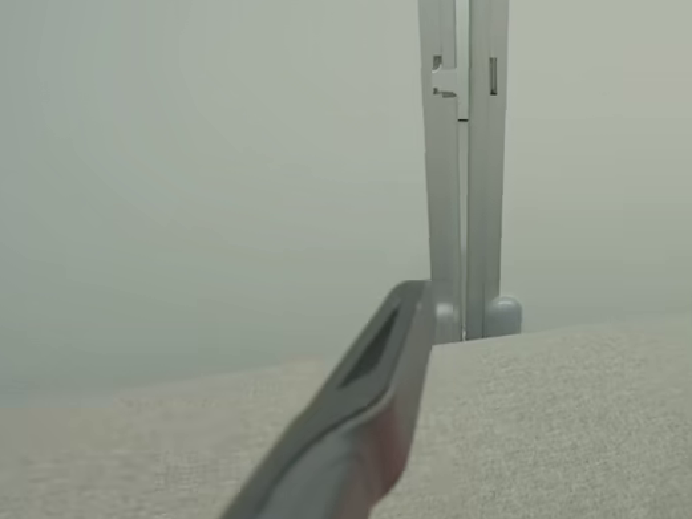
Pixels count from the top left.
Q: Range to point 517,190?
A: 659mm
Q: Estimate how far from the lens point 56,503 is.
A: 321mm
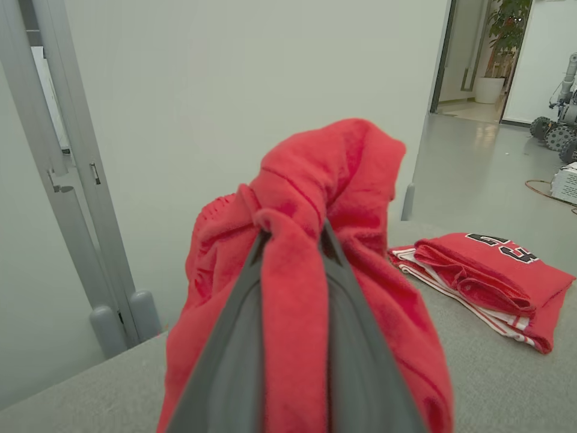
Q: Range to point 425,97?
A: 936mm
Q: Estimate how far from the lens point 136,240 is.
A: 527mm
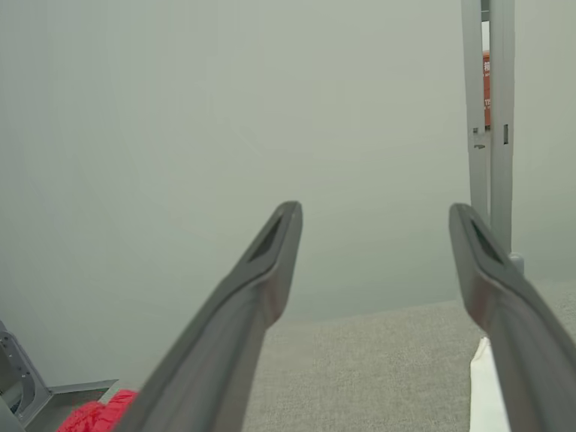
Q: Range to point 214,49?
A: 587mm
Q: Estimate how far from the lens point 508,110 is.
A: 549mm
